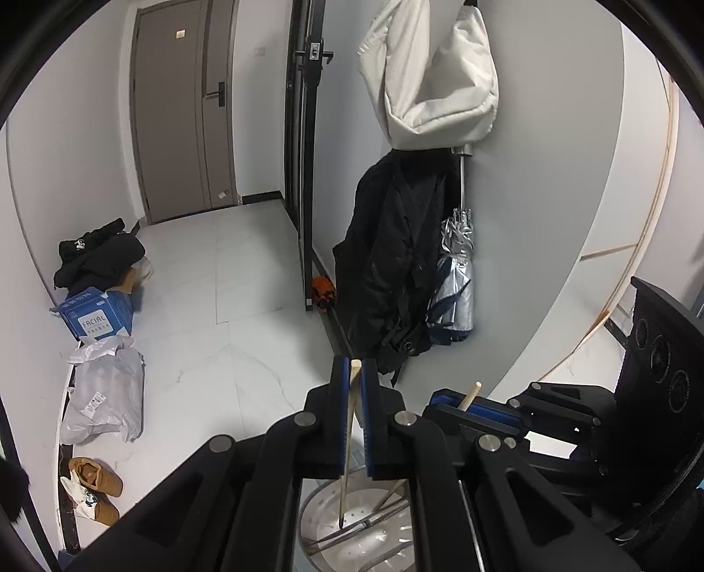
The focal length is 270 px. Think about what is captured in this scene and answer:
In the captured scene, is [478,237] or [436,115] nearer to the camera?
[436,115]

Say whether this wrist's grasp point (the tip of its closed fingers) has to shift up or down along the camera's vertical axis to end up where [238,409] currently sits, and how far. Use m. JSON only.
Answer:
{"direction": "down", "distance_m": 0.252}

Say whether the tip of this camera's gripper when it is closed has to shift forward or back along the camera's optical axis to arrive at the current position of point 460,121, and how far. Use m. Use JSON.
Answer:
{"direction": "forward", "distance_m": 0.078}

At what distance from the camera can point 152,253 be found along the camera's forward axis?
1201 millimetres

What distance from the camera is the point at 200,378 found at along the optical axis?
0.687m

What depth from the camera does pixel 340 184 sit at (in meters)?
0.700

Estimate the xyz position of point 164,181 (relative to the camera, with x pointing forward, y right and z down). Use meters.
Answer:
(1.374, -1.259, -0.804)

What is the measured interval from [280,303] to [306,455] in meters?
0.940

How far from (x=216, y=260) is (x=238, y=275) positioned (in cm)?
20.5

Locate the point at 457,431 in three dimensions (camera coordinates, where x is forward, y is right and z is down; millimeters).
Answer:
(83, 37, 46)

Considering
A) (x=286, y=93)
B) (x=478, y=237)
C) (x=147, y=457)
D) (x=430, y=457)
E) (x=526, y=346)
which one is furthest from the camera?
(x=286, y=93)

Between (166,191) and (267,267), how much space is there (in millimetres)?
1113

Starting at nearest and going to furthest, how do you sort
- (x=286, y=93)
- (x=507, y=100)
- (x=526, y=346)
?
(x=507, y=100) → (x=526, y=346) → (x=286, y=93)

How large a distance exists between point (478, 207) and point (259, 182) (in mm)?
1751

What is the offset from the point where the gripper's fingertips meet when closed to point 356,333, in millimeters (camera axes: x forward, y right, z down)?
(310, 8, 17)

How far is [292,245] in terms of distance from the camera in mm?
1296

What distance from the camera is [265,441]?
6.8cm

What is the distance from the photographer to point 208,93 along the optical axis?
1146 millimetres

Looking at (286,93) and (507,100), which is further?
(286,93)

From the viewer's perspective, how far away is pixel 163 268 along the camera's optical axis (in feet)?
3.593

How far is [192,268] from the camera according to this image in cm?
110.9

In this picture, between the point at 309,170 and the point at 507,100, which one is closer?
the point at 507,100

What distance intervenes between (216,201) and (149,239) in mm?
553

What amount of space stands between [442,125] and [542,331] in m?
0.260

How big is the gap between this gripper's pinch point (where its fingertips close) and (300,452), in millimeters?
65

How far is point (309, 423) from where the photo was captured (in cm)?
7.6

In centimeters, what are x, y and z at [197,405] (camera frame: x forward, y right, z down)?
(61.8, -42.2, 28.7)
